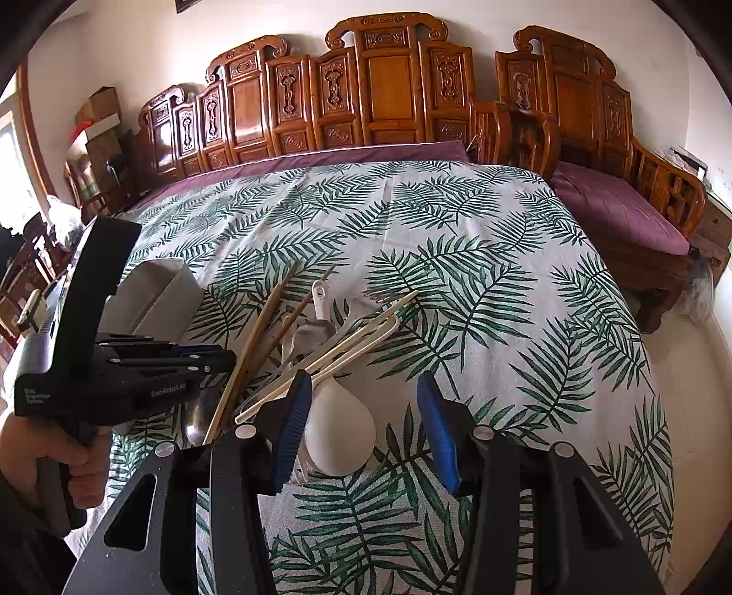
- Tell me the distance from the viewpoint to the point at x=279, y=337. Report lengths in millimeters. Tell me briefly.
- Around 245 mm.
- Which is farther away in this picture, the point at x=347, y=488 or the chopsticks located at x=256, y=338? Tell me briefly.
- Probably the chopsticks located at x=256, y=338.
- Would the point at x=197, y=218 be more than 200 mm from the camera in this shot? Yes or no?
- yes
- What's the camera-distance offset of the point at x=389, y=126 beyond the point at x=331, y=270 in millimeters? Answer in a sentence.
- My estimate is 692 mm.
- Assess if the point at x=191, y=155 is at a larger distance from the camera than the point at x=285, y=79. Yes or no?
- yes
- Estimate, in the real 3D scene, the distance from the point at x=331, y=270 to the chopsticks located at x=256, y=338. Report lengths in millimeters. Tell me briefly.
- Close to 110 mm.
